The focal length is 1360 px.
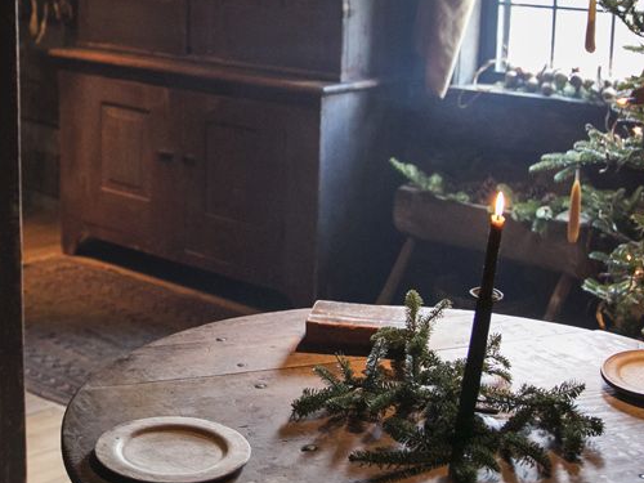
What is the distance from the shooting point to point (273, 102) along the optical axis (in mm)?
5069

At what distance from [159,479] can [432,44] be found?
11.0 feet

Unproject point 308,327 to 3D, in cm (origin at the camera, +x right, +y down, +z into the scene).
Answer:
(-3, 16, 254)

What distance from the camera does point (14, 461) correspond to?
3317 millimetres

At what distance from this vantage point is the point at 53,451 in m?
3.90

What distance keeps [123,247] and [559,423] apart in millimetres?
3936

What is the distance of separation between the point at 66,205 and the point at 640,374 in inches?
152

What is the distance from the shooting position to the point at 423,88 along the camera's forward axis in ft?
17.3

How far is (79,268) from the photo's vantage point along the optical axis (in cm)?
575

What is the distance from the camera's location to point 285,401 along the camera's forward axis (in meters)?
2.29

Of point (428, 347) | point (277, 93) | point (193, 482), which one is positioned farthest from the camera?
point (277, 93)

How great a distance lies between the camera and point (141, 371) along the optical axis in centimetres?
237

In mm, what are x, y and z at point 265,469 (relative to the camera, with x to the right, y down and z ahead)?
(-85, 336, 2046)

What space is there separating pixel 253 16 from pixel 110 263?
133cm

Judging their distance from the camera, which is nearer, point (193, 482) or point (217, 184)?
point (193, 482)

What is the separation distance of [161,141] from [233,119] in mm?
411

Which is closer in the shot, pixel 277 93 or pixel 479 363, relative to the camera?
pixel 479 363

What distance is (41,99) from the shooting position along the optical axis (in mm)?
6680

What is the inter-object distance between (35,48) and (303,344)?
4506mm

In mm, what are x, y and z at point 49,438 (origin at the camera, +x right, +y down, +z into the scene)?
(-802, 586, 3992)

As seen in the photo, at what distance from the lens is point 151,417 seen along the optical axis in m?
2.16

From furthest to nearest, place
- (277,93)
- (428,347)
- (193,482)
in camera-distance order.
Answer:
(277,93) > (428,347) > (193,482)
